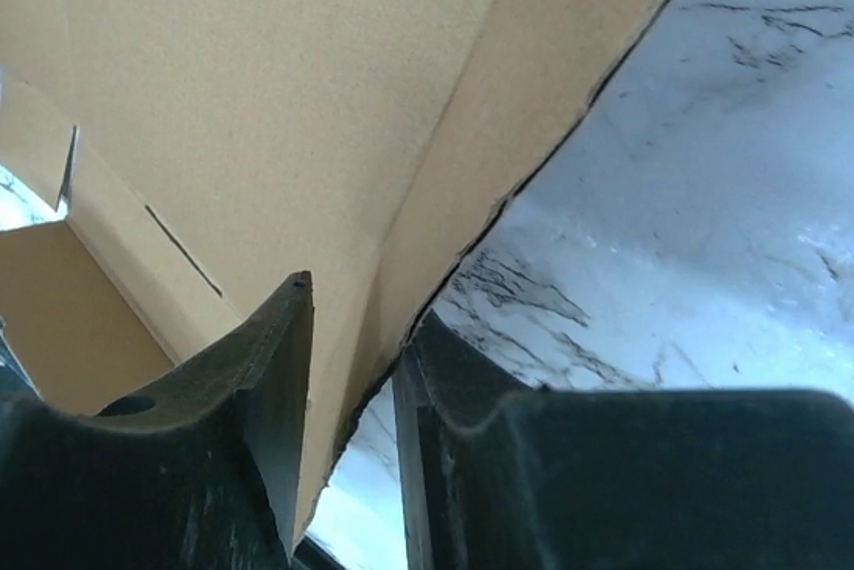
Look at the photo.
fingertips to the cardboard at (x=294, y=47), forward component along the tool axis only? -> 74 millimeters more.
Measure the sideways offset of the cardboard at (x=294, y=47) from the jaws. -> 18 millimeters left, roughly.
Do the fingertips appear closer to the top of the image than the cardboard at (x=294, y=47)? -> No.
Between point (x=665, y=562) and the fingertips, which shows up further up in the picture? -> In the picture, the fingertips appear further up.
